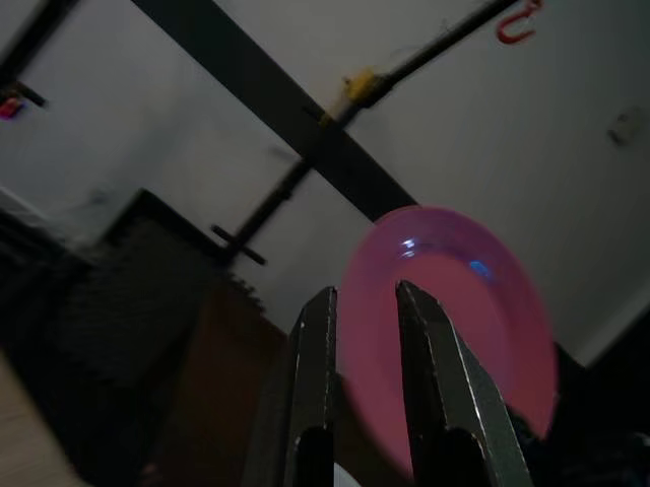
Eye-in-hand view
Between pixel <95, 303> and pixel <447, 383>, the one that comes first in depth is pixel <447, 383>.
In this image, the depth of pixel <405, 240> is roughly 27.7 centimetres.
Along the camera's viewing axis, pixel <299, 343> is 8.5 centimetres out.
